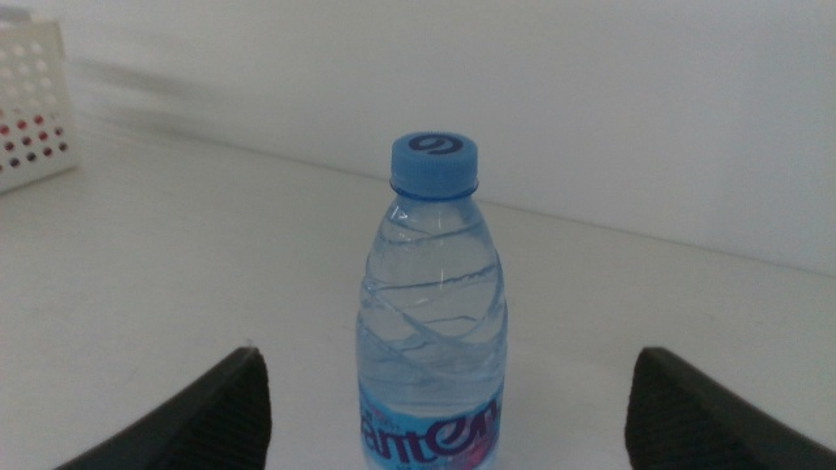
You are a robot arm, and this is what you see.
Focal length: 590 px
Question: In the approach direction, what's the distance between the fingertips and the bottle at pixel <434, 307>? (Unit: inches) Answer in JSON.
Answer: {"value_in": 3.8}

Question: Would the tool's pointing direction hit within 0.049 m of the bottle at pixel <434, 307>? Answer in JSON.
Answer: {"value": true}

